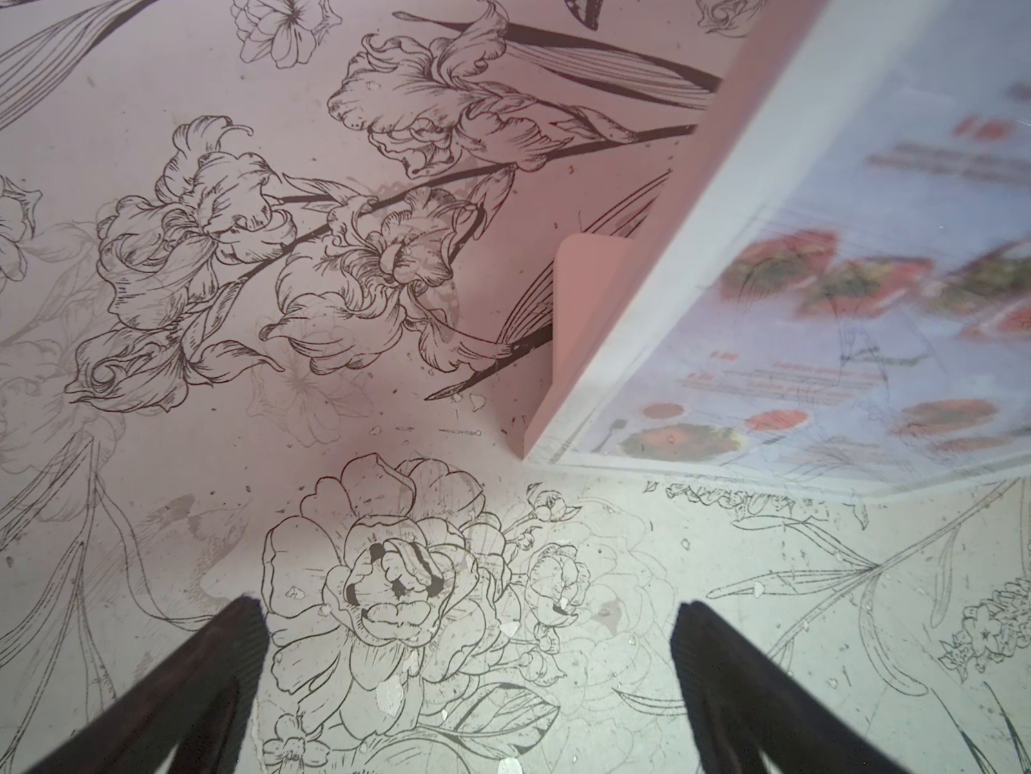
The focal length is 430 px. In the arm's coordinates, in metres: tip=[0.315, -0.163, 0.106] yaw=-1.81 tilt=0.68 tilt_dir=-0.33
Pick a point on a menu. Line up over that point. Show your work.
Menu: at (890, 347)
Spot straight below the gripper: (457, 552)
Error right in the image ≈ 0.089 m
Error up in the image ≈ 0.055 m
Image right, in the arm's axes = (cos(yaw), sin(yaw)) = (cos(-1.81), sin(-1.81)) = (-0.237, -0.972)
Image up, in the arm's axes = (-sin(yaw), cos(yaw)) = (0.972, -0.237)
Move = error right · image right + error up · image up = 0.089 · (-0.237, -0.972) + 0.055 · (0.972, -0.237) = (0.032, -0.100) m
Target = tip + move = (0.315, -0.163) + (0.032, -0.100) = (0.347, -0.263) m
Length of the move = √(0.032² + (-0.100)²) = 0.105 m
Lined up already (within 0.02 m)? 0.105 ≥ 0.02, so no
